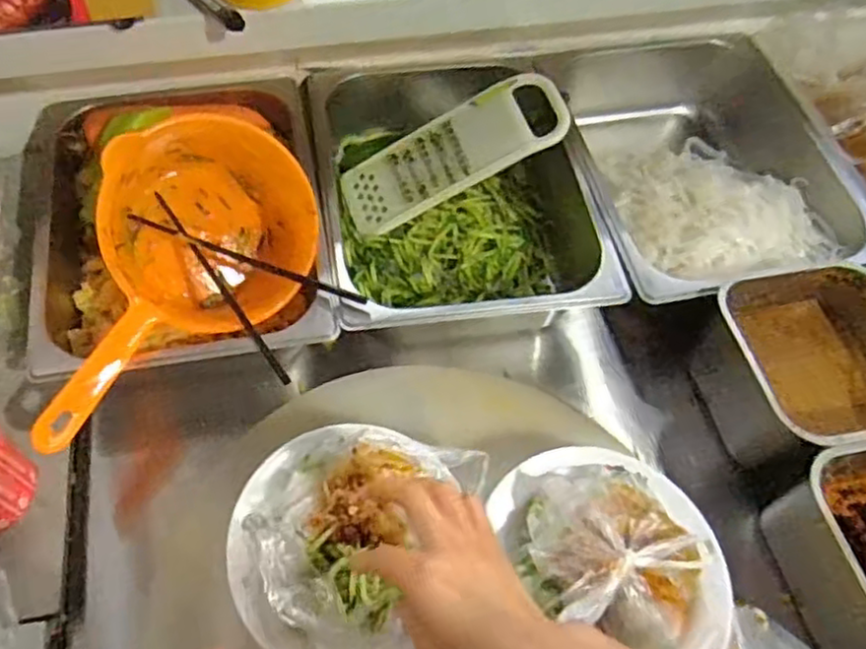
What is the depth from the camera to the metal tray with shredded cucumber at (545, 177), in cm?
73.0
